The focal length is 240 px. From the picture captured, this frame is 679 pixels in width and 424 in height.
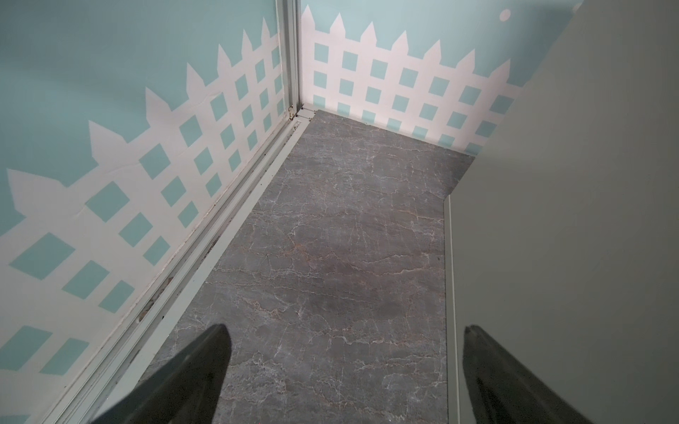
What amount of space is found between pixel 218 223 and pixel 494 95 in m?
0.517

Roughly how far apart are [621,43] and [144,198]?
44.5 cm

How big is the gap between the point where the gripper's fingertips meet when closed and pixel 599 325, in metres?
0.144

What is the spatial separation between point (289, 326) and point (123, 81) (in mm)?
281

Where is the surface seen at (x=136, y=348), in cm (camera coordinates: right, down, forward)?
(-23.6, 15.3, 26.9)

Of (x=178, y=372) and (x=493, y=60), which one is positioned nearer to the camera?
(x=178, y=372)

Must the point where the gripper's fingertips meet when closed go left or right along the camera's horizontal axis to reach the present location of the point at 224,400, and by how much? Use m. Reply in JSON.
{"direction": "left", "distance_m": 0.113}

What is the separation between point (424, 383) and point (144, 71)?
0.415 metres

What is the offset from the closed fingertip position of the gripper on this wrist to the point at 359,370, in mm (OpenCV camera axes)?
(17, 115, 158)

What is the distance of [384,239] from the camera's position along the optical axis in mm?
349

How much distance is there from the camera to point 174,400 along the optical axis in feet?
0.222

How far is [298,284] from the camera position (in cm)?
29.7

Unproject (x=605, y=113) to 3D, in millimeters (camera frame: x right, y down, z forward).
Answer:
(172, -56, 156)

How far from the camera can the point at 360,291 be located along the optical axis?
30.1cm

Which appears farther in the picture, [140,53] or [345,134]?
[345,134]

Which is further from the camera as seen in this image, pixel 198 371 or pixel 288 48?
pixel 288 48

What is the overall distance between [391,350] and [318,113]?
16.86 inches

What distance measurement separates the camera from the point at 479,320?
23.2cm

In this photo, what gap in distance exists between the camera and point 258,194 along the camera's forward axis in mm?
370

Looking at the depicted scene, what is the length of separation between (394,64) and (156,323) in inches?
20.60

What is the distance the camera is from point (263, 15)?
385mm

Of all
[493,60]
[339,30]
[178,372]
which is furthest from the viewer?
[339,30]

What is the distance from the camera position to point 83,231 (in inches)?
8.91

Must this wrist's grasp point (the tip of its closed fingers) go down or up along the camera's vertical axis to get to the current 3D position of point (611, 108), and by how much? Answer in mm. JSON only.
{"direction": "up", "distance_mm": 109}

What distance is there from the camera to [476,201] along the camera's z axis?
30.0cm

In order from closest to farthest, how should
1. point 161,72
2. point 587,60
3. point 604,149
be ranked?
1. point 604,149
2. point 587,60
3. point 161,72

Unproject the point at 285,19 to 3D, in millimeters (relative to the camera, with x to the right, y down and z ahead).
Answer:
(-105, -309, 424)
